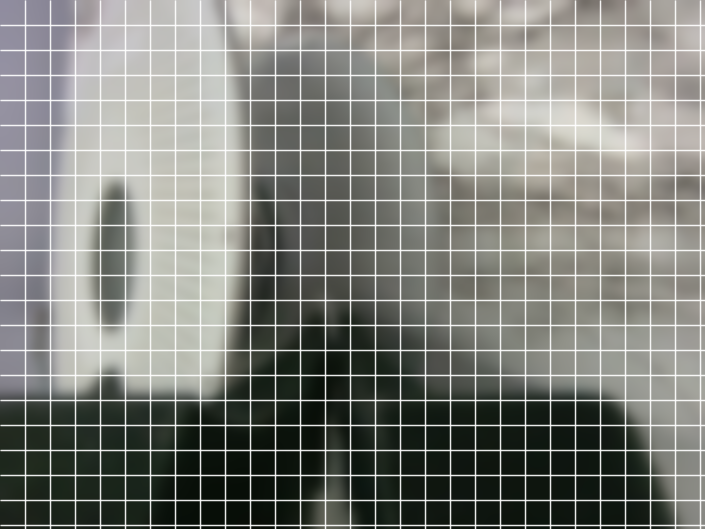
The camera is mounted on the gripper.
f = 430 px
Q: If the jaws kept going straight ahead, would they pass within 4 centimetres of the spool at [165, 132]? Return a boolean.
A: false
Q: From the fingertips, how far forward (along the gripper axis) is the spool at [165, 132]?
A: around 2.5 centimetres
